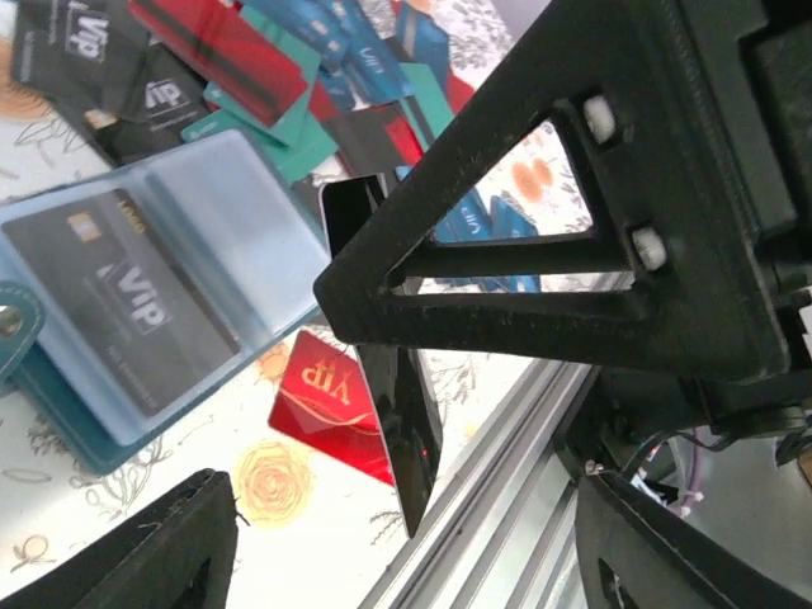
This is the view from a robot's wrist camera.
To list the black VIP card at (94, 253) after the teal card at (286, 130) when naming things across the image from one edge to the other, which edge, right or left, do you begin at?
Right
When adding a border on one side to centre the black VIP card at (94, 253), which side gets the border, right or left?
Left
Would the black VIP card at (94, 253) have a smaller row number than the teal card at (286, 130) in an image array where row 0 is the top?
No
With two side-by-side cameras at this spot, which would have the bigger pixel offset between views: the teal card at (286, 130) or the black VIP card at (94, 253)?
The black VIP card
Rejecting the object shown lower in the frame, which of the black VIP card at (94, 253) or the teal card at (286, 130) would be chosen?
The teal card
